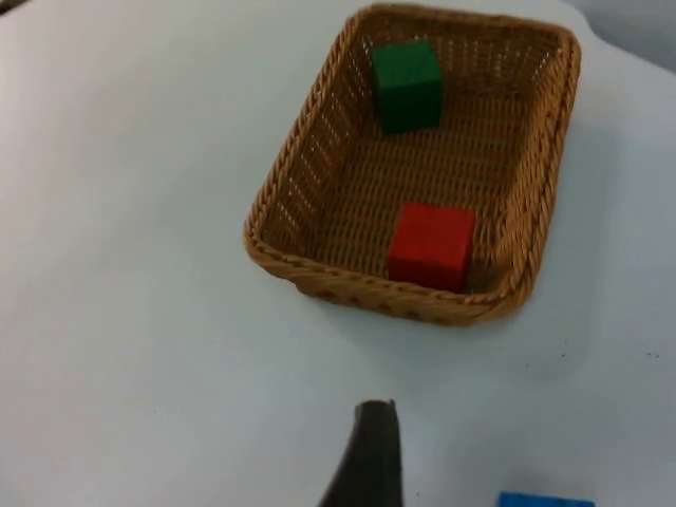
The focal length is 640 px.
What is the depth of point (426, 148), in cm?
54.2
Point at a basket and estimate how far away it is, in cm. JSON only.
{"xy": [320, 224], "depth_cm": 50.5}
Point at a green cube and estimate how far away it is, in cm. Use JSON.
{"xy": [407, 73], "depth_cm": 51.5}
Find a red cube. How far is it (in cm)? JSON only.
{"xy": [430, 248], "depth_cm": 41.6}
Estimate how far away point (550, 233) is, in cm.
49.4
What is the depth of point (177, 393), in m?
0.445
